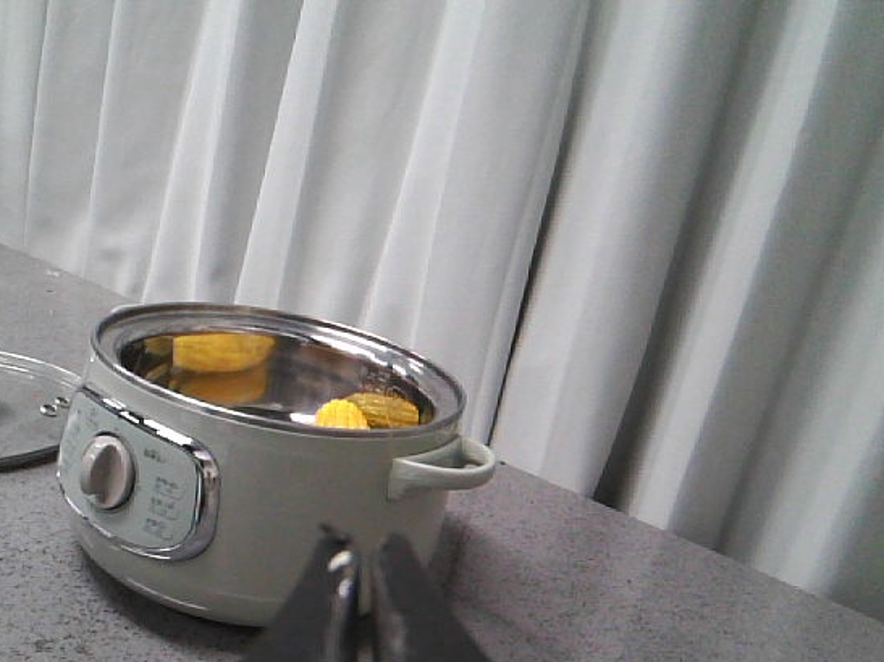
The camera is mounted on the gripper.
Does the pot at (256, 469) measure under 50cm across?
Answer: Yes.
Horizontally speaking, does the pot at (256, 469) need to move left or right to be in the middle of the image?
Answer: right
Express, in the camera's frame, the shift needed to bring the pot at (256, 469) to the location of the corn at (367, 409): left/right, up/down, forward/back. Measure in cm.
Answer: right by 5.6, up by 2.2 and forward by 17.5
